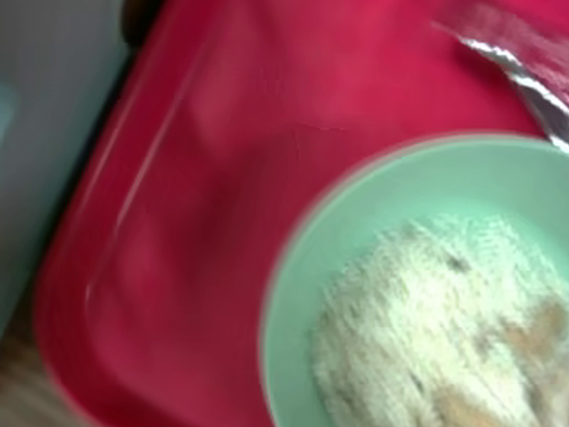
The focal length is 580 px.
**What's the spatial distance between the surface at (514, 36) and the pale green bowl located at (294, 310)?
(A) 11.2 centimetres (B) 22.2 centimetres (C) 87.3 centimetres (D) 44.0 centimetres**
(A)

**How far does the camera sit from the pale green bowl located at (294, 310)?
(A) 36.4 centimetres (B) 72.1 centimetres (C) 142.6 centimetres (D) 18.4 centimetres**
(D)

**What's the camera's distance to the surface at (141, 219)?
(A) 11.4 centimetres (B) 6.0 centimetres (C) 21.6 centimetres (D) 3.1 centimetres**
(C)

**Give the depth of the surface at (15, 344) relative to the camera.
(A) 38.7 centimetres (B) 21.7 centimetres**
(B)

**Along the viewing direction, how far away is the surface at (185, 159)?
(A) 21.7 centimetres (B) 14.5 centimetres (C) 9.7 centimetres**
(A)

